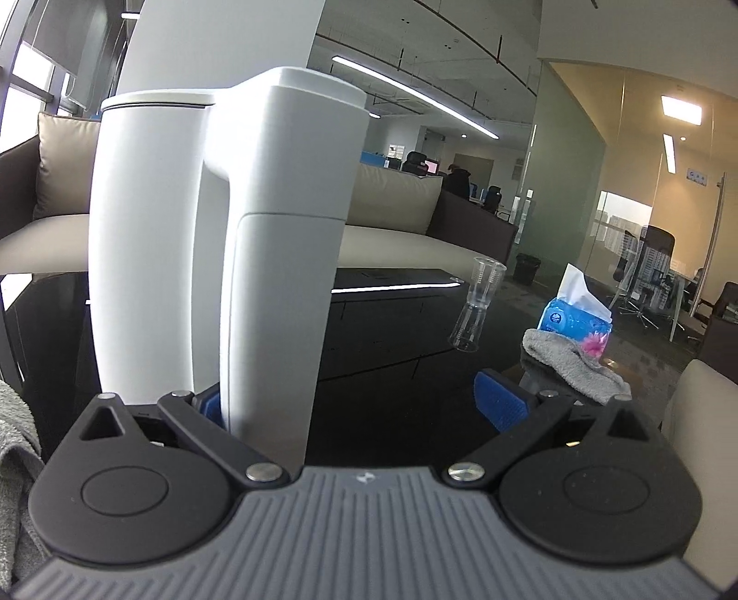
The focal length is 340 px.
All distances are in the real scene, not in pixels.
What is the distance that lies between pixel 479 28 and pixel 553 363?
19.704 feet

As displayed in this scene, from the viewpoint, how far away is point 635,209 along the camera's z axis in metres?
3.663

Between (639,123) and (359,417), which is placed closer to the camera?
(359,417)

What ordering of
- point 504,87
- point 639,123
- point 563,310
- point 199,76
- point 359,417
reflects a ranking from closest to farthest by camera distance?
point 359,417 < point 563,310 < point 199,76 < point 639,123 < point 504,87

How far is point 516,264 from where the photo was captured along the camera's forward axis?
12.335 ft

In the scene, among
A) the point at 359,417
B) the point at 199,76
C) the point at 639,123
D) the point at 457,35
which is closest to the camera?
the point at 359,417

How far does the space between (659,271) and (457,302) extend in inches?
198.41

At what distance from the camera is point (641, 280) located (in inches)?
152.70

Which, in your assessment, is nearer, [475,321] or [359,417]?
[359,417]

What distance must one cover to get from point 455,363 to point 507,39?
6243mm

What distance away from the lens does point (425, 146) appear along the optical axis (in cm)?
698.6

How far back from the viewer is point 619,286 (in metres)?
3.875

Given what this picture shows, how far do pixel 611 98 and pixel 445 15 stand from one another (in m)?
2.942

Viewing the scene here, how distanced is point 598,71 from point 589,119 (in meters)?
1.151

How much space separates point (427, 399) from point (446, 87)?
310.41 inches

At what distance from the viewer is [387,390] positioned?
33.9 cm

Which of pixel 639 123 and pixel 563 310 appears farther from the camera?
pixel 639 123

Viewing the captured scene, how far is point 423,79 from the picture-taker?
646.3 centimetres

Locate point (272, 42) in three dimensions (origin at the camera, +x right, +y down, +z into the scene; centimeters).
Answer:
(-51.8, -133.0, 141.6)

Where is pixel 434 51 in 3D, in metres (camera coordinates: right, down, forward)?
(1.294, -4.848, 5.590)

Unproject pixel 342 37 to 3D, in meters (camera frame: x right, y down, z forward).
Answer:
(-0.529, -4.886, 5.236)

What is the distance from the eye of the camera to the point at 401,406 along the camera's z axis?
0.318m

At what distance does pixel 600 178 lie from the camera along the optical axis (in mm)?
3769
